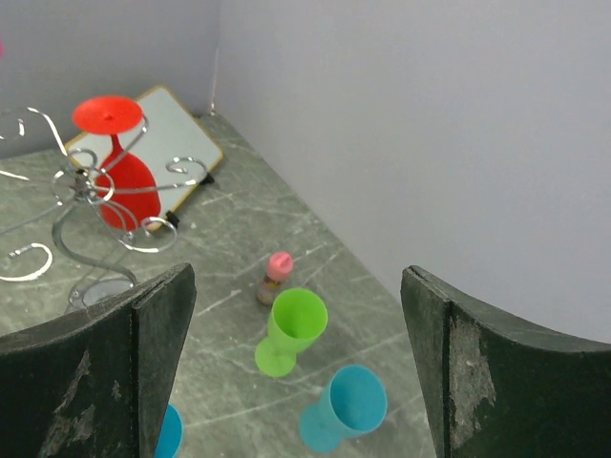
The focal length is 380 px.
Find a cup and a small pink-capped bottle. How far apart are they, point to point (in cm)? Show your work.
Cup: pixel (298, 320), depth ≈ 60.2 cm
Small pink-capped bottle: pixel (279, 271), depth ≈ 63.3 cm
Difference in the image plane ≈ 8.1 cm
Depth difference = 63.3 - 60.2 = 3.1 cm
Straight-line distance = √(difference in the image plane² + depth difference²) = √(8.1² + 3.1²) = 8.7 cm
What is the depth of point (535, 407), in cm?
6.5
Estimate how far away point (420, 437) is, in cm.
64.5
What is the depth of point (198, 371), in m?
0.61
